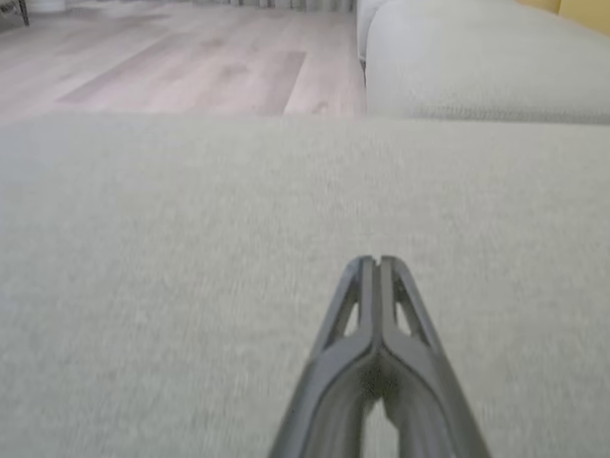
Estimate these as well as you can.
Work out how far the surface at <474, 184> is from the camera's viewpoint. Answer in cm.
Depth: 31 centimeters.
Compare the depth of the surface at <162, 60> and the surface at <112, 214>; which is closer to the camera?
Going with the surface at <112, 214>.
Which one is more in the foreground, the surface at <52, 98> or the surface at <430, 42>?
Closer: the surface at <430, 42>
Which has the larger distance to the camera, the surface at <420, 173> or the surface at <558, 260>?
The farther one is the surface at <420, 173>.
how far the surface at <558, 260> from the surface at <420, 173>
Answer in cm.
Estimated: 12 centimeters.
